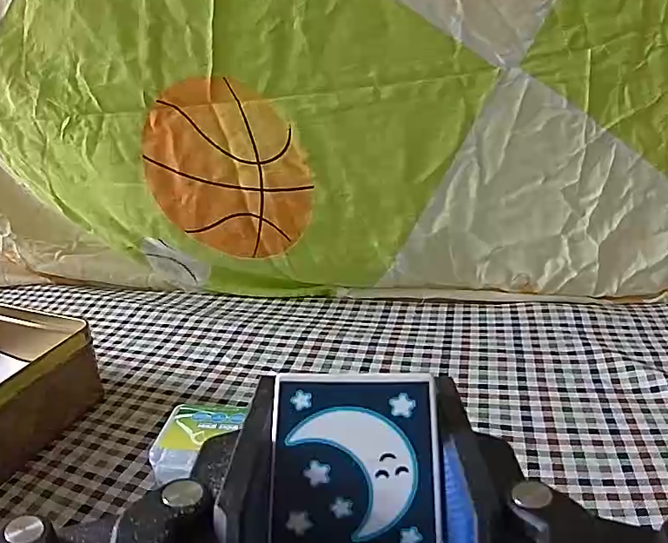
> Can you see whether point (109,332) or point (564,395) is farther from the camera?
Point (109,332).
> Given point (228,453) and point (42,476), return the one farther from the camera.
Point (42,476).
> Point (643,191) — depth?
Approx. 405 mm.
> Camera-wise, point (29,439) or point (620,102), which is closer?
Point (29,439).
> Judging from the image, how far is point (620,102) from point (228,453)?
Approx. 429 mm.
> How much distance lies between point (42,476) and point (643,191), point to point?
Approx. 493 mm.
